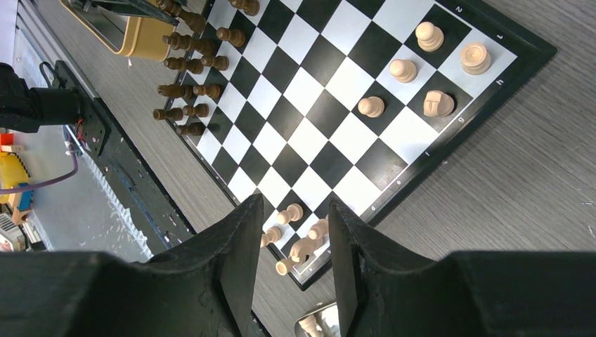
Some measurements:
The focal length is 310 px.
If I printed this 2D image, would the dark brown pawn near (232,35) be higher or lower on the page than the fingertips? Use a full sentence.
The dark brown pawn near (232,35) is higher in the 2D image.
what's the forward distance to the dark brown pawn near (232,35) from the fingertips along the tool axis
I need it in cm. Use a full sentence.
The dark brown pawn near (232,35) lies ahead of the gripper tips, along the gripper axis, by 20.4 cm.
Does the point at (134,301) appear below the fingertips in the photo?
Yes.
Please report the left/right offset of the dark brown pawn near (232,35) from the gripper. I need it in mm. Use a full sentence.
The left/right displacement of the dark brown pawn near (232,35) relative to the tool tip is 62 mm left.
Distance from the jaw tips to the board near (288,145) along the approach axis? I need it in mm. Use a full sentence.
Projected onto the approach axis, the distance from the fingertips to the board near (288,145) comes to 121 mm.
